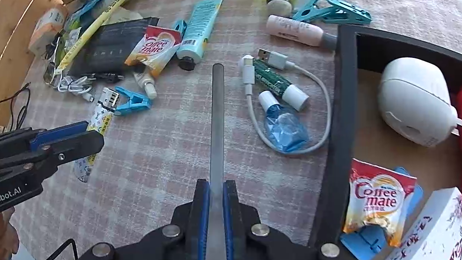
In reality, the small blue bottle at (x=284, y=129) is 2.7 cm wide.
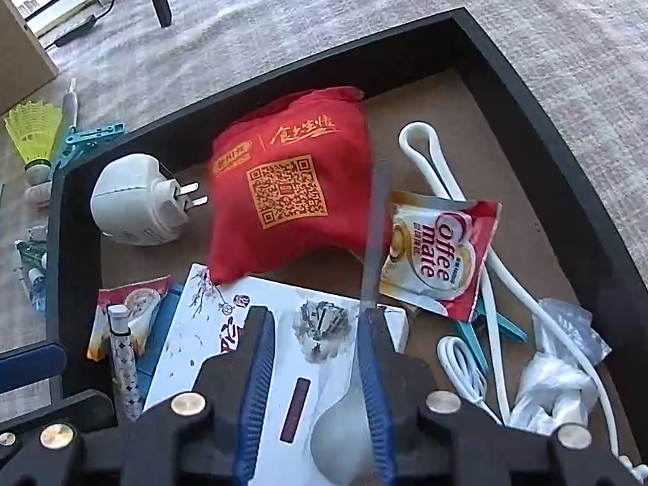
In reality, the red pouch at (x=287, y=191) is 9.2 cm wide.
